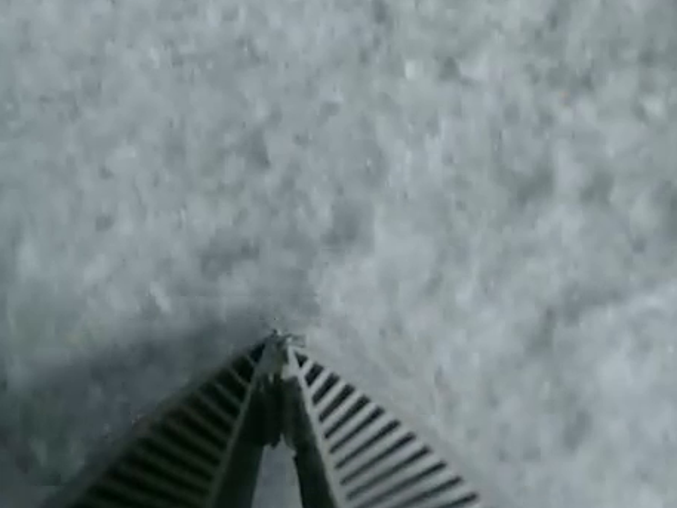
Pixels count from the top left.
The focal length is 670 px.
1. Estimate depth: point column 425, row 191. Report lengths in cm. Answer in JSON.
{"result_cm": 15.5}
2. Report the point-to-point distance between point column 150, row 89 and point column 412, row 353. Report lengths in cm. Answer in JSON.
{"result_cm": 9.4}
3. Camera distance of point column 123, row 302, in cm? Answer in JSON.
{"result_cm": 15.4}
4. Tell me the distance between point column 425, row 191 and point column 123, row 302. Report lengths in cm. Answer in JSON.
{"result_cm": 7.4}
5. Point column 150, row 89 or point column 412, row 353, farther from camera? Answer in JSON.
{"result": "point column 150, row 89"}
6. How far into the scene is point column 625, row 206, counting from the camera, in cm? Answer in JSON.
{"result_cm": 14.9}
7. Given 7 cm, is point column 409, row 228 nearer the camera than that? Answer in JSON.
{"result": false}
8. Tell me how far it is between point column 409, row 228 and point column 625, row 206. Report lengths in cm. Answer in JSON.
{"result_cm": 4.7}
